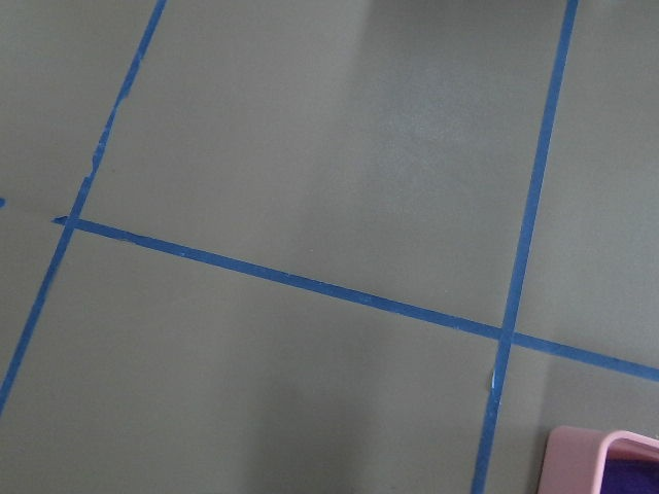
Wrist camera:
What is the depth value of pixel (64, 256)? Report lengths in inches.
17.1 in
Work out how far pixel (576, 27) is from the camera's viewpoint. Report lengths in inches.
17.9 in
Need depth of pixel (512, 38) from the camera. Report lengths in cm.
45.6 cm
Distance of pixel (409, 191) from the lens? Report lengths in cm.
42.9 cm
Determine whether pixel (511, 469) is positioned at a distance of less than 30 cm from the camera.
no
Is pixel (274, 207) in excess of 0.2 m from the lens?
yes
